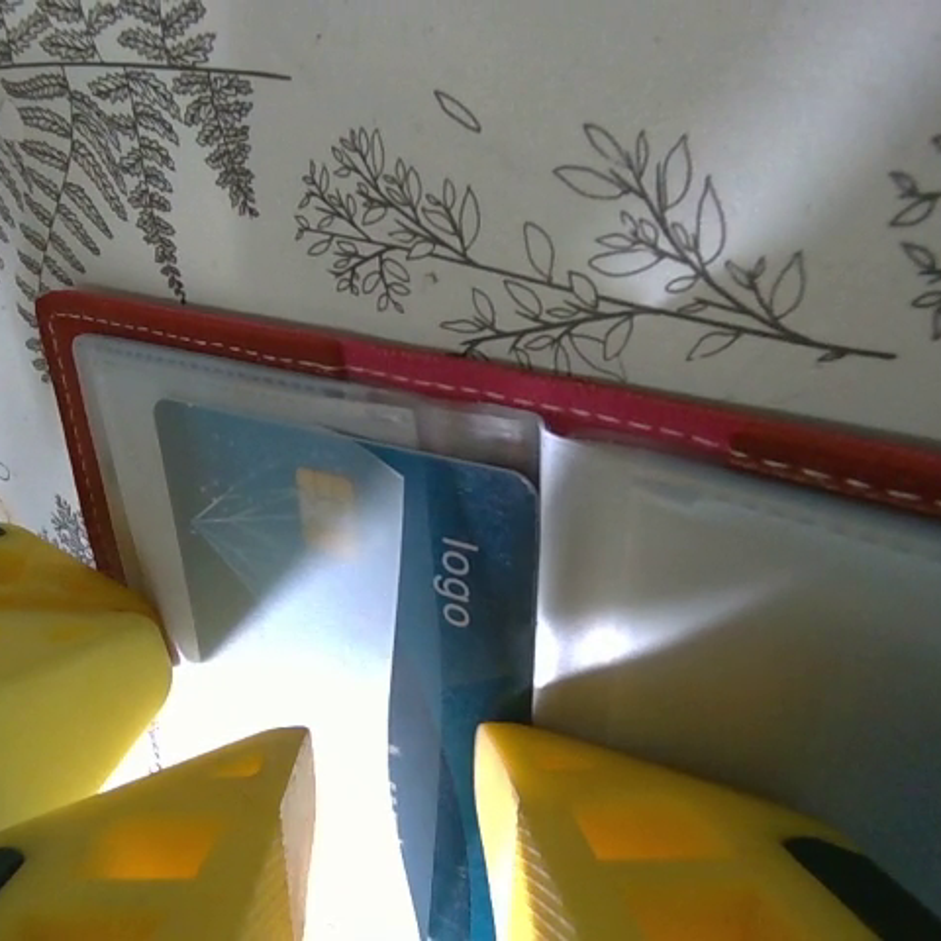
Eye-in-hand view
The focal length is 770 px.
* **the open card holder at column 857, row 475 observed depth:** 0.061 m
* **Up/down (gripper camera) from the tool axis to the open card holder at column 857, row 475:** up
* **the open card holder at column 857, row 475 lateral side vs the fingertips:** right
